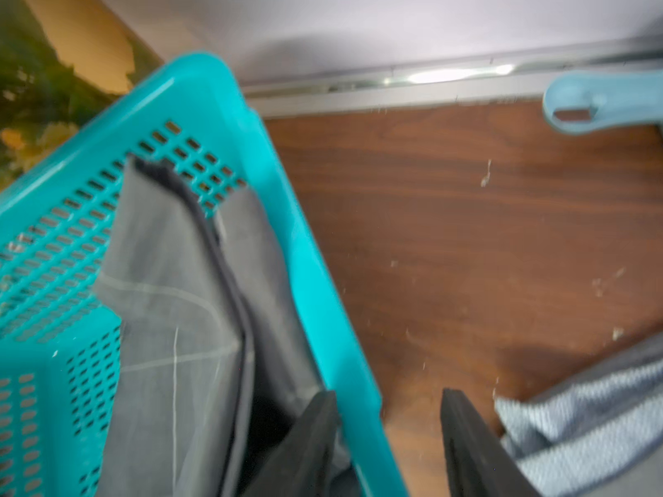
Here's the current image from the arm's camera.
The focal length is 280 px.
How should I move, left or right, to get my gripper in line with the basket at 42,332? From what I can see, left.
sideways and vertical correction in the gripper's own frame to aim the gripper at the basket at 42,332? It's 275 mm to the left and 74 mm down.
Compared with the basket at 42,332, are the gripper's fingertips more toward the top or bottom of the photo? The gripper's fingertips are nearer the bottom of the photo than the basket at 42,332.
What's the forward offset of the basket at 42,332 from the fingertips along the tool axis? Estimated 114 mm.
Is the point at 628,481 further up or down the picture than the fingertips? The point at 628,481 is further down in the picture.
